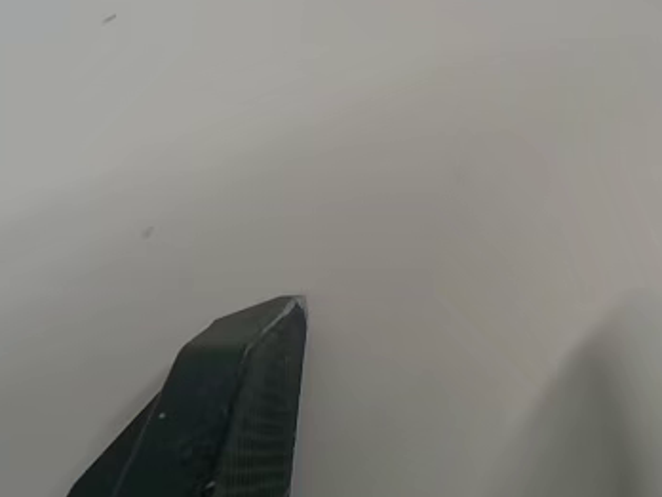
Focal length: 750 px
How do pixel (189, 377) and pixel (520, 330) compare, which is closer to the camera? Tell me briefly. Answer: Pixel (189, 377) is closest.
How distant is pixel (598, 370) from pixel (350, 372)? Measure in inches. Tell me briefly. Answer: ~1.5 inches
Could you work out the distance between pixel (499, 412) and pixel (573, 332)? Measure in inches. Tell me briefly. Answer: Somewhere around 0.7 inches.
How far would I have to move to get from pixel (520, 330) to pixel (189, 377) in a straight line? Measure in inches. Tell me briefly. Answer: ~2.2 inches
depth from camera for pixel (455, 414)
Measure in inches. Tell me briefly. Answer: 4.1 inches or so.
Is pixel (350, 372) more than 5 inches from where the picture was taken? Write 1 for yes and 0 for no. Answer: 0
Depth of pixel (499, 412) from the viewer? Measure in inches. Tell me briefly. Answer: Estimated at 4.1 inches.
